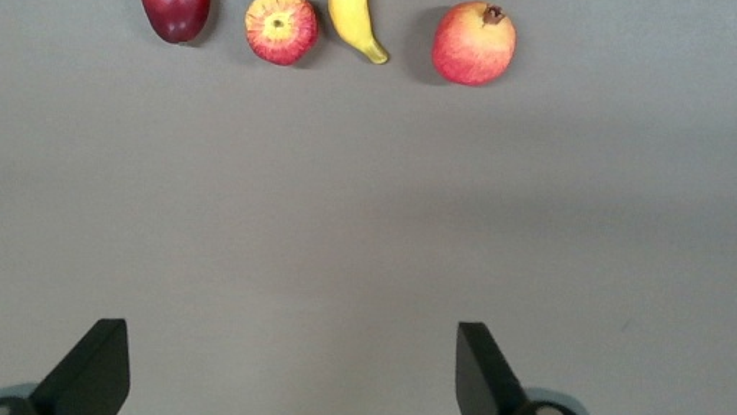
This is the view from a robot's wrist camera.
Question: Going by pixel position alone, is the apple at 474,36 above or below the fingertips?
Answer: above

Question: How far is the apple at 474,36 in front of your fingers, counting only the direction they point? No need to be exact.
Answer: approx. 35 cm

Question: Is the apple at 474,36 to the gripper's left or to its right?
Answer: right

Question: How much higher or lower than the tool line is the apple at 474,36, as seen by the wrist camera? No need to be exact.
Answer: 13 cm up

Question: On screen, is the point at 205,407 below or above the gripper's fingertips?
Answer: below

